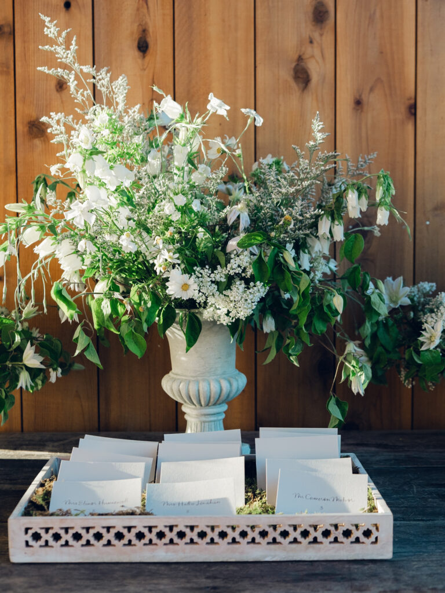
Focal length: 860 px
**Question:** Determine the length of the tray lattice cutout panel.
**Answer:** 35.8 centimetres

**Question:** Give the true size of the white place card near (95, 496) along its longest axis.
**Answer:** 9.3 centimetres

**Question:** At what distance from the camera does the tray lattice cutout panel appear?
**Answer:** 88.4 centimetres

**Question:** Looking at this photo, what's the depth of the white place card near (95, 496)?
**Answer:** 89.9 centimetres

